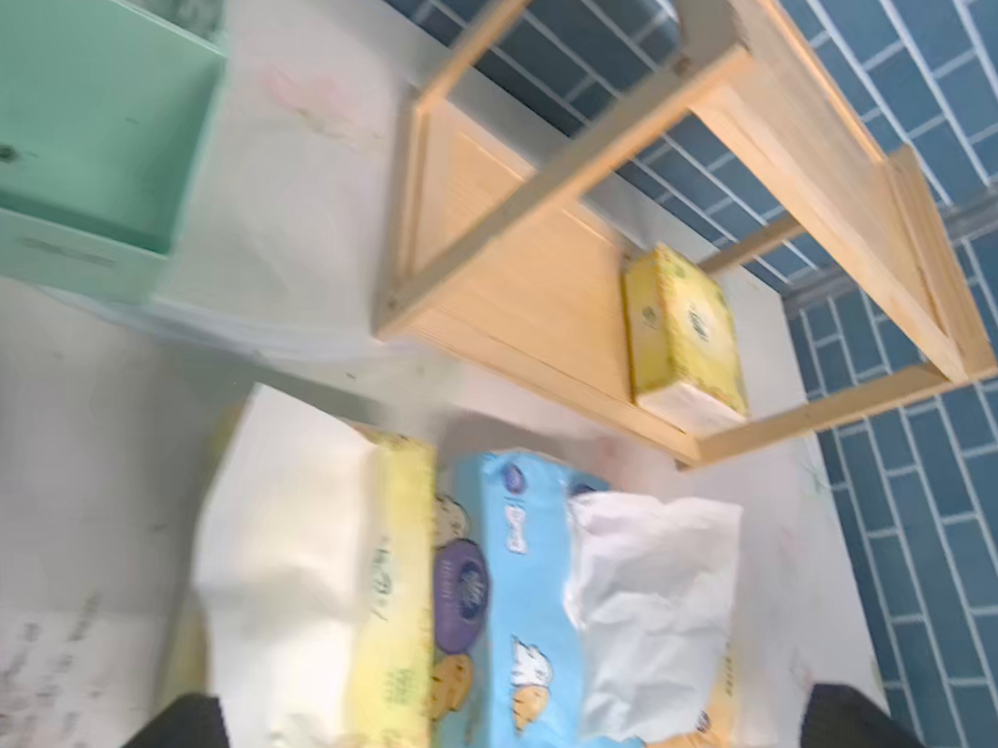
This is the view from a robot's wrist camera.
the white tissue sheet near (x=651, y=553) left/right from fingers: right 7.5 cm
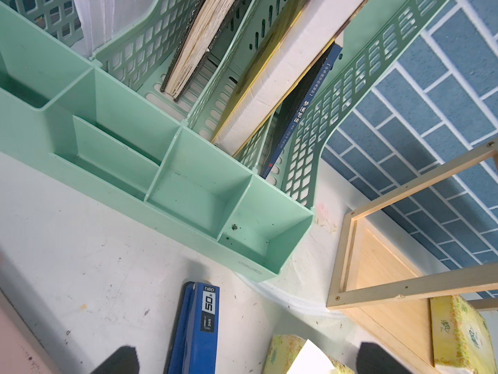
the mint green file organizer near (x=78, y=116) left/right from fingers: left 14.9 cm
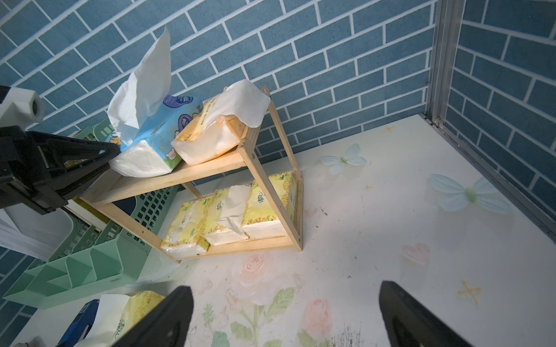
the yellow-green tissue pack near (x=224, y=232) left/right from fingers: left 11.4 cm
